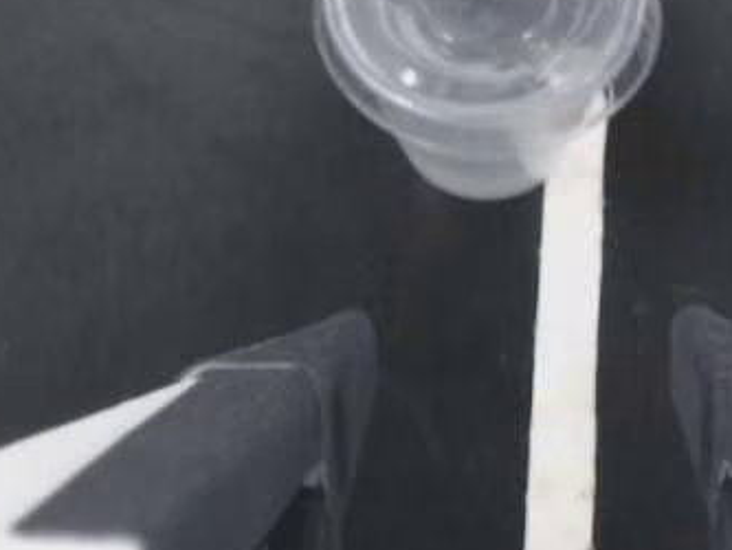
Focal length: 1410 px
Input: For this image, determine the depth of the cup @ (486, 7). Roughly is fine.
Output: approx. 19 cm
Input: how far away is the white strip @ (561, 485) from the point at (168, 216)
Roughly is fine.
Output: approx. 7 cm
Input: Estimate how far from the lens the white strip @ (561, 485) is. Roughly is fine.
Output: approx. 19 cm
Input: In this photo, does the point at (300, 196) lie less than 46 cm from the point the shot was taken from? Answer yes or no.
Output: yes
